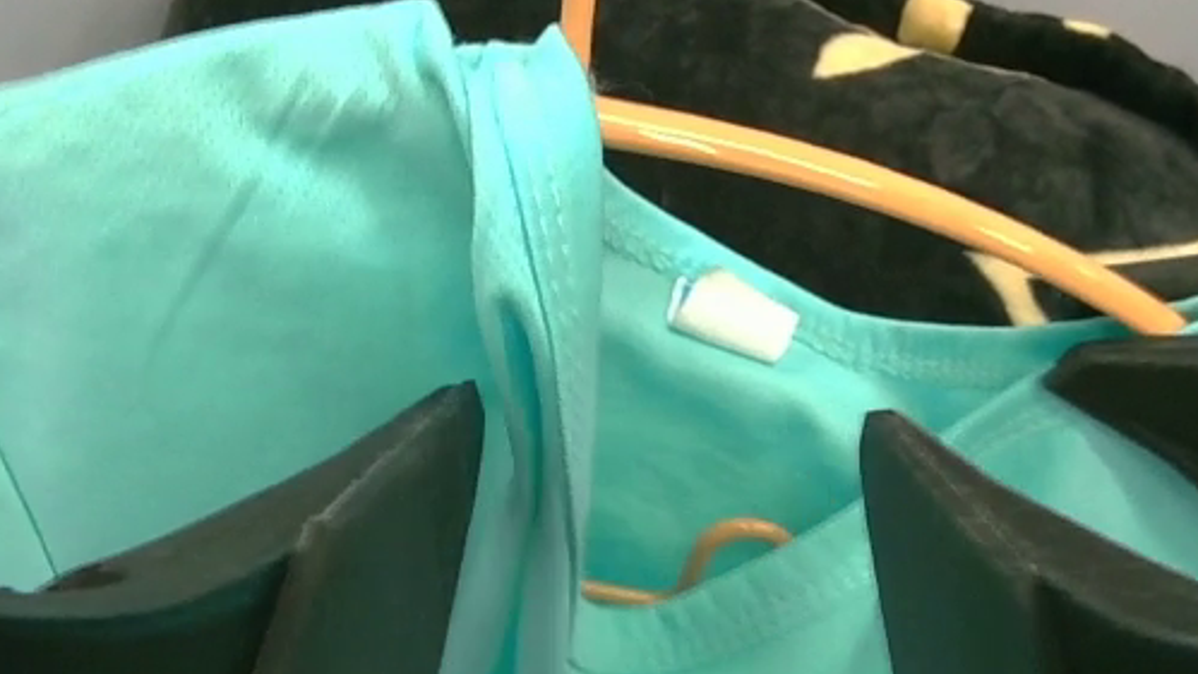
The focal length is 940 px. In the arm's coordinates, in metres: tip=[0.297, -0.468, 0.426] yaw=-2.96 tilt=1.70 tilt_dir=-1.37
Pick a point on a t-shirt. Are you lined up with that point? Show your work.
T-shirt: pixel (178, 269)
Where the gripper would land, going straight down: (629, 608)
Error right in the image ≈ -0.076 m
Error up in the image ≈ 0.007 m
Image right, in the arm's axes = (cos(yaw), sin(yaw)) = (cos(-2.96), sin(-2.96)) = (-0.984, -0.181)
Image up, in the arm's axes = (-sin(yaw), cos(yaw)) = (0.181, -0.984)
Move = error right × image right + error up × image up = -0.076 × (-0.984, -0.181) + 0.007 × (0.181, -0.984) = (0.076, 0.007) m
Target = tip + move = (0.297, -0.468) + (0.076, 0.007) = (0.373, -0.461) m
Distance to move = √(0.076² + 0.007²) = 0.076 m
Lined up (within 0.02 m)? 0.076 ≥ 0.02, so no
